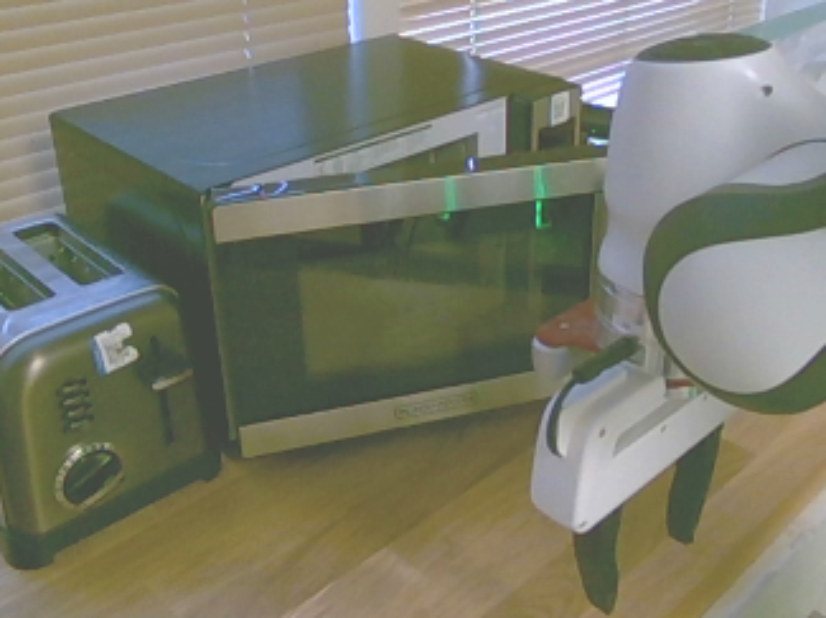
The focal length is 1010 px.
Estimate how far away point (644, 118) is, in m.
0.503
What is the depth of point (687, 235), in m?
0.416
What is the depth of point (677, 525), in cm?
67.8
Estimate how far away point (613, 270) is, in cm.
54.7
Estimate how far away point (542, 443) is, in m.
0.542
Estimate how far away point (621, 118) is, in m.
0.519
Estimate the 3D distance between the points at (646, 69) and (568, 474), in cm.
21.4
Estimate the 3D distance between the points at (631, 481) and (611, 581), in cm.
7.9
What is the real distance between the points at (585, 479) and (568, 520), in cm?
2.7
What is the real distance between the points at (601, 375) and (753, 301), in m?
0.156
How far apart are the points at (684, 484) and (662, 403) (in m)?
0.120
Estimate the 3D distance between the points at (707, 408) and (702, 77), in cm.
22.4
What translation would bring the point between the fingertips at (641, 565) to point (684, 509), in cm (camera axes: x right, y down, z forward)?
3.1, -3.2, 1.4
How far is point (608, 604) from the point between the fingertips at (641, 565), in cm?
5.1
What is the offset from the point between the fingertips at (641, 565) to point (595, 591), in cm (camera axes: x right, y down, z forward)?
-3.4, 0.3, -3.7
